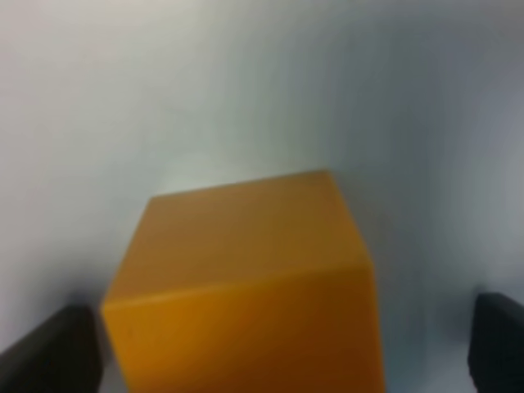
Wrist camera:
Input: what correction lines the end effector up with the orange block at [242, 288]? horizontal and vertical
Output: left 0.7 cm, then up 2.9 cm
